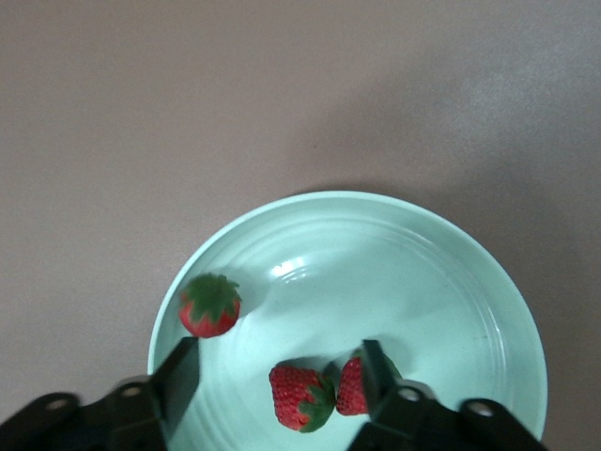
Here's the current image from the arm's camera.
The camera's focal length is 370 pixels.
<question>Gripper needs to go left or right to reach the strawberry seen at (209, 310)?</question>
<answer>Left.</answer>
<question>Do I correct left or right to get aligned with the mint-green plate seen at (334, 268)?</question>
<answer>Right.</answer>
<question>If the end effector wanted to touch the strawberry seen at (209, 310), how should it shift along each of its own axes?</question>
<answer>Left 36 millimetres; up 20 millimetres; forward 19 millimetres.</answer>
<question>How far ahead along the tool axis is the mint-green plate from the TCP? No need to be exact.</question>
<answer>37 millimetres.</answer>
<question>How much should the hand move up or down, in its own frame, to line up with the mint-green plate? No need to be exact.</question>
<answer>Up 38 millimetres.</answer>
